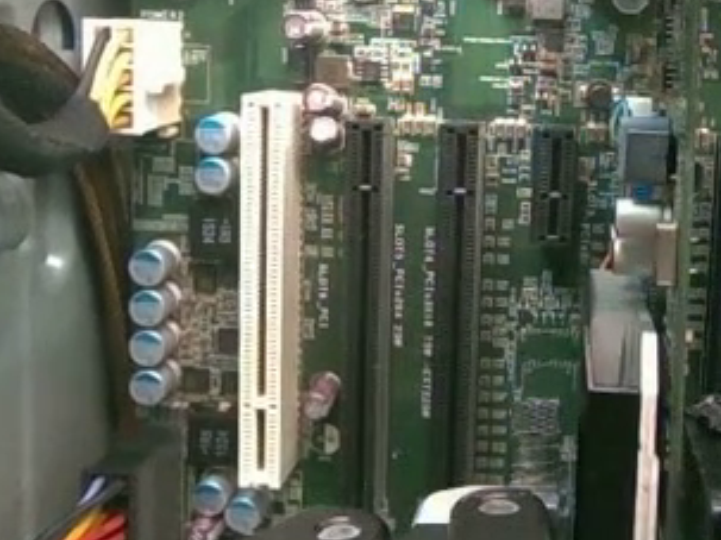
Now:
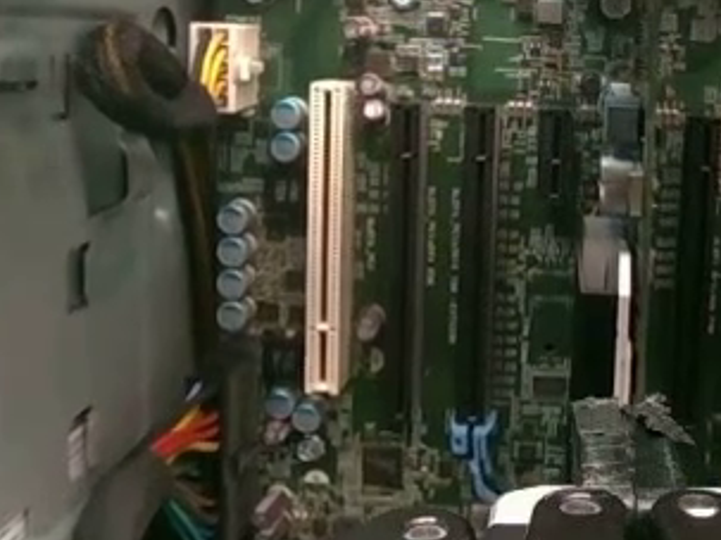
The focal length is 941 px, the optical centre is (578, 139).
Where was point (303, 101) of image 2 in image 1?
[235, 118]
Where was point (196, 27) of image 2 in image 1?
[90, 25]
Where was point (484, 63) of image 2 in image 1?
[464, 70]
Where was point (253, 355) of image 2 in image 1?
[178, 435]
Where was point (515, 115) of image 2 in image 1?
[503, 136]
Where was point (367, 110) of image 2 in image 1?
[315, 130]
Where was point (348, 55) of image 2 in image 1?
[294, 61]
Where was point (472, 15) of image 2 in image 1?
[449, 10]
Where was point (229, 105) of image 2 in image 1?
[135, 125]
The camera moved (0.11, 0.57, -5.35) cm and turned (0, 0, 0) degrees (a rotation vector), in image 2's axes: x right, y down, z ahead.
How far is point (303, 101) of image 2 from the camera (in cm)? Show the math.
In image 1: (235, 118)
Lens distortion: small
Corrected for the turn = (235, 118) rotated by (0, 0, 0) degrees = (235, 118)
Parallax in x = 235 − 303 = -68 px
Pixels from centre = 235 − 578 = -343 px
Depth = (focal length × move right − pixels from centre × move ahead) ÷ parallax = (941 × 0.11 − (-343) × (-5.35)) ÷ (-68) = (103.51 − 1835.05) ÷ (-68) = -1731.54 ÷ (-68) = 25.5 cm
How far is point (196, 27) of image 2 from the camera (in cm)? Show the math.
In image 1: (90, 25)
Lens distortion: small
Corrected for the turn = (90, 25) rotated by (0, 0, 0) degrees = (90, 25)
Parallax in x = 90 − 196 = -106 px
Pixels from centre = 90 − 578 = -488 px
Depth = (focal length × move right − pixels from centre × move ahead) ÷ parallax = (941 × 0.11 − (-488) × (-5.35)) ÷ (-106) = (103.51 − 2610.8) ÷ (-106) = -2507.29 ÷ (-106) = 23.7 cm
